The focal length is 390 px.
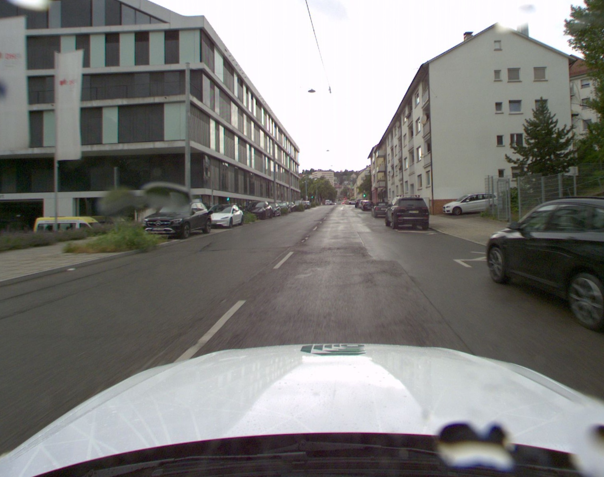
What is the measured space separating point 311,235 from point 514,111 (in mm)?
23268

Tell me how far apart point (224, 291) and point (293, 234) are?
39.2ft

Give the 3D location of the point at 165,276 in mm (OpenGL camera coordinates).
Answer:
(-3147, -841, -9475)

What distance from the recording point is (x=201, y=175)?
111 feet

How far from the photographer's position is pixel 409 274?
8.65 meters

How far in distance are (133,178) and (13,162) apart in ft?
36.3

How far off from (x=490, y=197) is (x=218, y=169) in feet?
80.9

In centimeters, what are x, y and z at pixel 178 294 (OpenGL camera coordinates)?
(-225, -98, -751)

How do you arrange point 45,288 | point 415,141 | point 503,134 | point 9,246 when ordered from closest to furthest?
point 45,288 < point 9,246 < point 503,134 < point 415,141

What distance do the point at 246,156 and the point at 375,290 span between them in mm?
43542

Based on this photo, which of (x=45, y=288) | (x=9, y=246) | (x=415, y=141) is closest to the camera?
(x=45, y=288)

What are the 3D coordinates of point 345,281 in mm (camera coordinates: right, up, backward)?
(909, -841, -8049)

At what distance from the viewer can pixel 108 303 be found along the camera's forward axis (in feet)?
23.1

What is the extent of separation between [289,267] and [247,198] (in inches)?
1530

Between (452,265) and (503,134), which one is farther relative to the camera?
(503,134)

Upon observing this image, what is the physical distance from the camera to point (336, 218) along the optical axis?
33799 millimetres

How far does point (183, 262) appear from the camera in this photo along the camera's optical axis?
38.7 feet

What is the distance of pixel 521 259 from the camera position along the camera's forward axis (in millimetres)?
6249

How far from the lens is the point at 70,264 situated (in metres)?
11.4

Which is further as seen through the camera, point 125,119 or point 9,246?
point 125,119

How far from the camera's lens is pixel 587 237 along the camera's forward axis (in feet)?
15.3

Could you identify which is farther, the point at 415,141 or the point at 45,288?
the point at 415,141

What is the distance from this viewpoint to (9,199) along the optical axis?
35.6 meters
